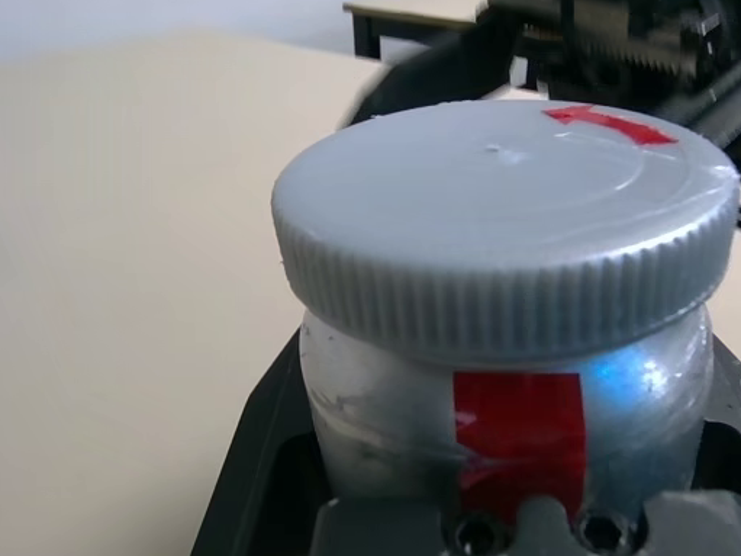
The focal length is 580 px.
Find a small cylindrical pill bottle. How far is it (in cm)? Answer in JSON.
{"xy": [506, 414], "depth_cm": 6.5}
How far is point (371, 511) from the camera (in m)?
0.063
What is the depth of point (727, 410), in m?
0.080
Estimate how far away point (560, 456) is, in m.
0.066
